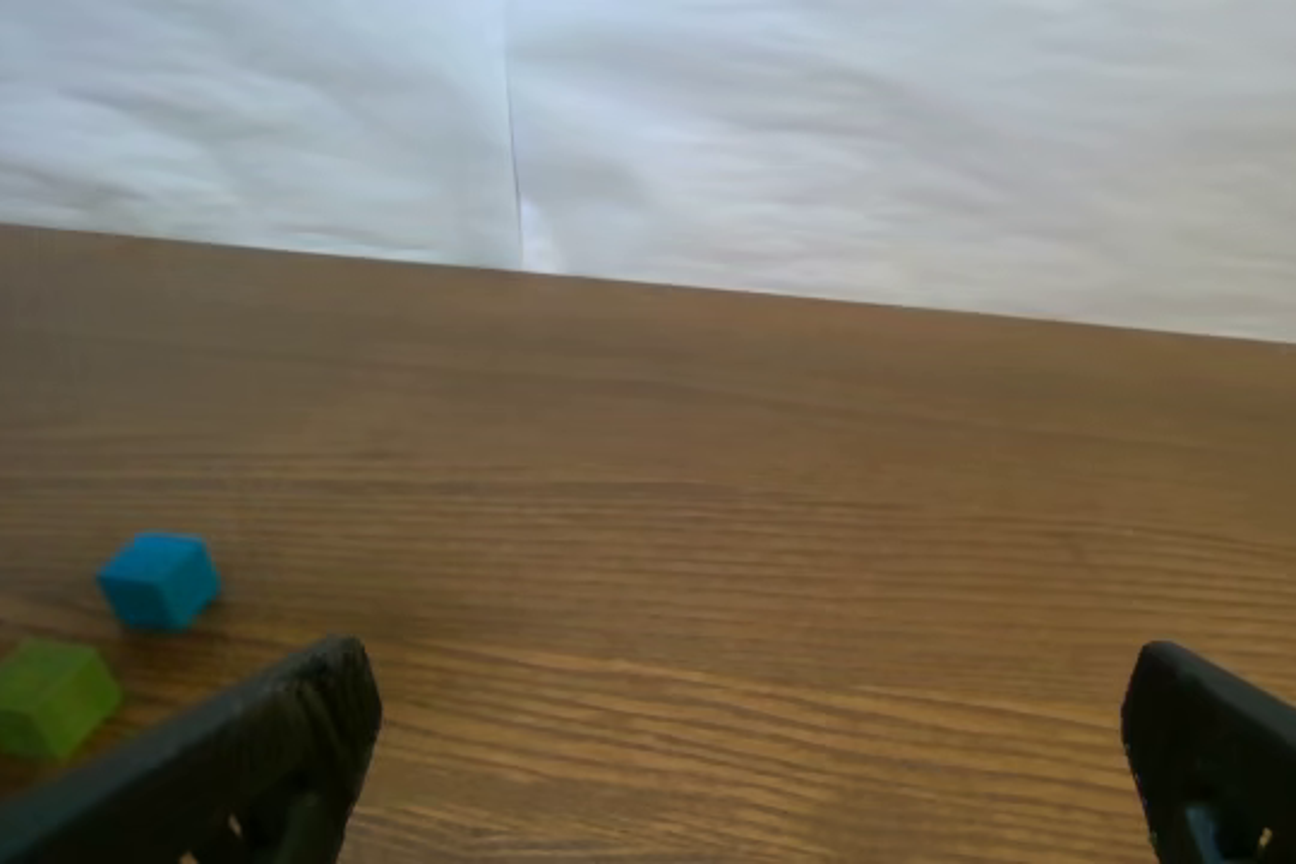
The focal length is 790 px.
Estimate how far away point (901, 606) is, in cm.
35.0
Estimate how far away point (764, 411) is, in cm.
48.2
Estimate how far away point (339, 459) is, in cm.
41.4
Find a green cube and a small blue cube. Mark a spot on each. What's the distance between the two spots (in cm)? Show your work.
Green cube: pixel (46, 692), depth ≈ 25.5 cm
Small blue cube: pixel (159, 579), depth ≈ 29.9 cm
Offset across the image ≈ 2.9 cm
Depth offset = 29.9 - 25.5 = 4.4 cm
Distance = √(offset across the image² + depth offset²) = √(2.9² + 4.4²) = 5.3 cm
